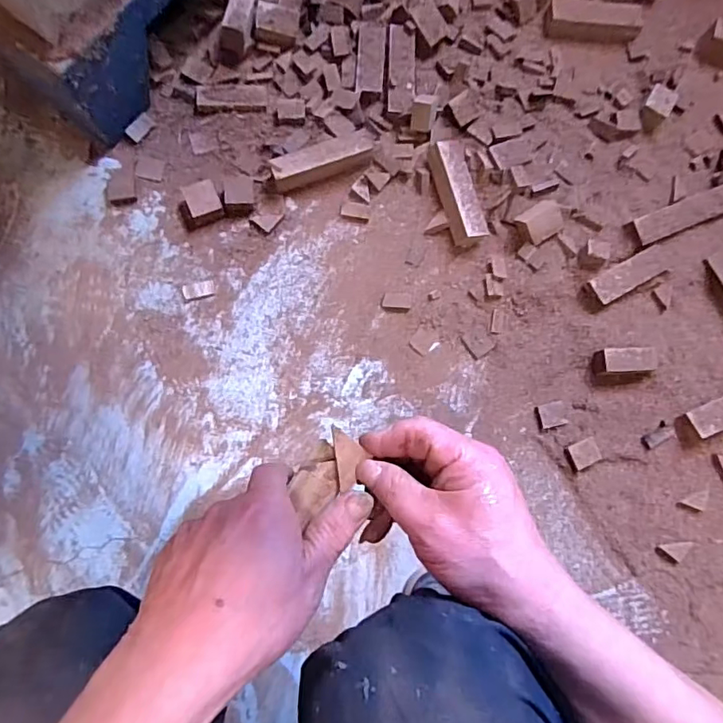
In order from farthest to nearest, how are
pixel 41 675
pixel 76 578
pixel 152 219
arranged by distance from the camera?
pixel 152 219
pixel 76 578
pixel 41 675

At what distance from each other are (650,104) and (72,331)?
81.2 cm

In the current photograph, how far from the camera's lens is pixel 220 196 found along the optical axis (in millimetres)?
655

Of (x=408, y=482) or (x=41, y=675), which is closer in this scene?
(x=408, y=482)

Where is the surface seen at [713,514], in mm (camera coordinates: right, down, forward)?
(439, 192, 652)

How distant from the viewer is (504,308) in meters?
0.667

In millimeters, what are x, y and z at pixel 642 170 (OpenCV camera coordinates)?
(383, -261, 712)

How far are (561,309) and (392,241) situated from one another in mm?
236

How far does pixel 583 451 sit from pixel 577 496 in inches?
2.26

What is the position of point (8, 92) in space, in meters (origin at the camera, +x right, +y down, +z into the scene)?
(-0.453, -0.345, 0.669)

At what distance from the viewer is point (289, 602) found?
10.11 inches

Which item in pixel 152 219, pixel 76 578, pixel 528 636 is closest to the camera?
pixel 528 636

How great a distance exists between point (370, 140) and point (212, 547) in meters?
0.576

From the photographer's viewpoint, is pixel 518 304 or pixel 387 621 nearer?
pixel 387 621

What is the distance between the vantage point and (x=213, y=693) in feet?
0.738

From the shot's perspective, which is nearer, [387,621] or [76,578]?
[387,621]

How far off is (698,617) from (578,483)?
0.696 ft

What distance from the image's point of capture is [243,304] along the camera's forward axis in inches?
25.78

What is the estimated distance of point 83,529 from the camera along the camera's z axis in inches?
23.43

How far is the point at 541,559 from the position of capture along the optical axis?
269 mm

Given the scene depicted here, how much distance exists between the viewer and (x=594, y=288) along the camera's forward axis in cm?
66.1

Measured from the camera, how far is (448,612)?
0.258 m

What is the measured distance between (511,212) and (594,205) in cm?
11.2
